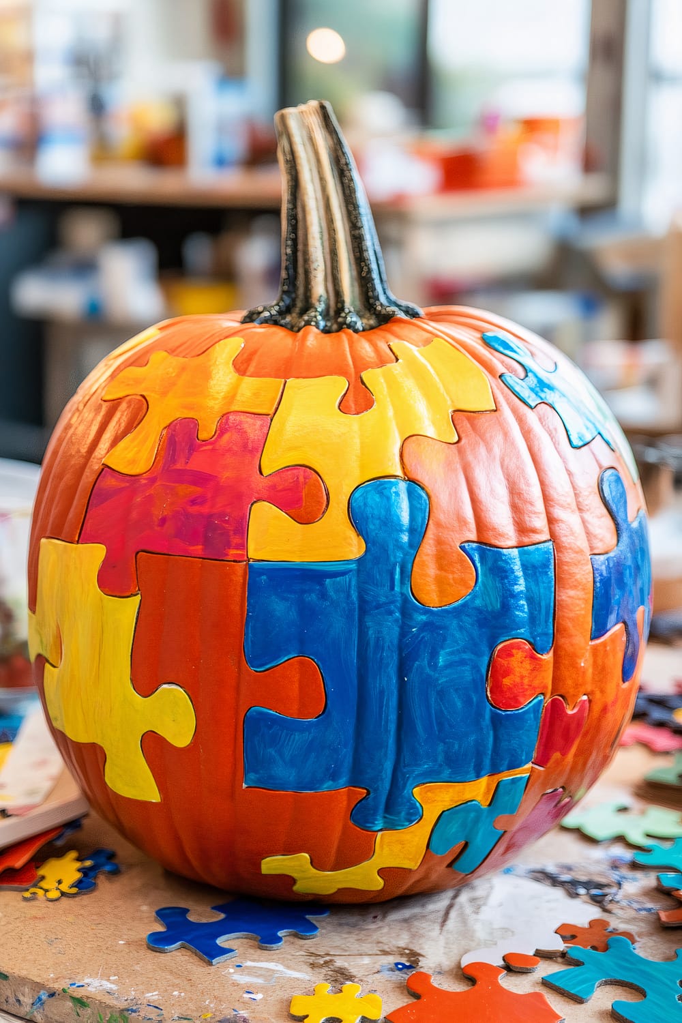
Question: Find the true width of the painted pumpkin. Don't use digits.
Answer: ten inches

